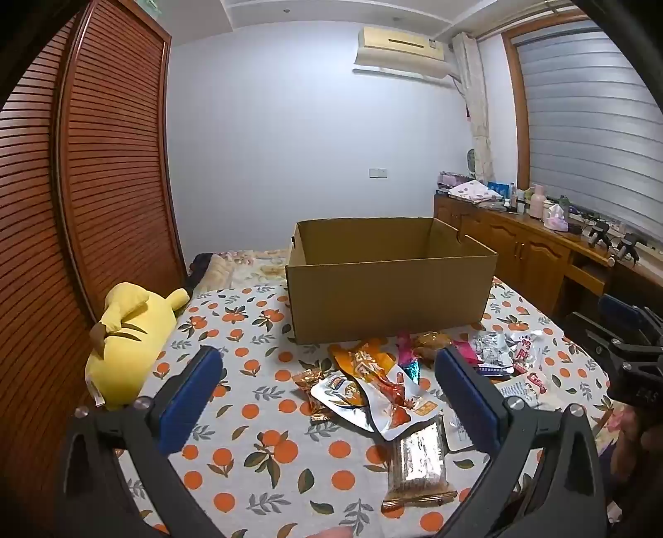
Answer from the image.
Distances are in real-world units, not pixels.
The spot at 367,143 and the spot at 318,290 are 2.05 meters apart.
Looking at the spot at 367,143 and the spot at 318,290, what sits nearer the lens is the spot at 318,290.
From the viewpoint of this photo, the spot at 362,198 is 2.18 meters away.
